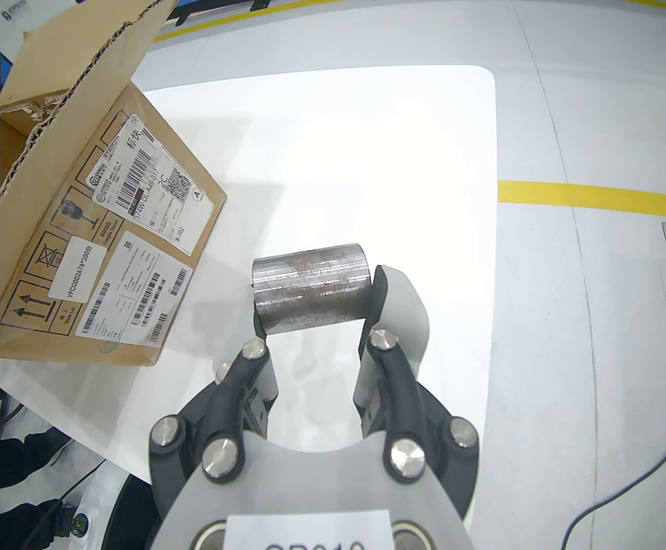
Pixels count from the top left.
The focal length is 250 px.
[INFO] the metal cylinder major axis length: 4.9 centimetres
[INFO] more remote of the metal cylinder and the cardboard box: the cardboard box
[INFO] the metal cylinder width: 3.3 centimetres
[INFO] the metal cylinder near column 320, row 287 distance from the cardboard box near column 110, row 211: 21.6 centimetres
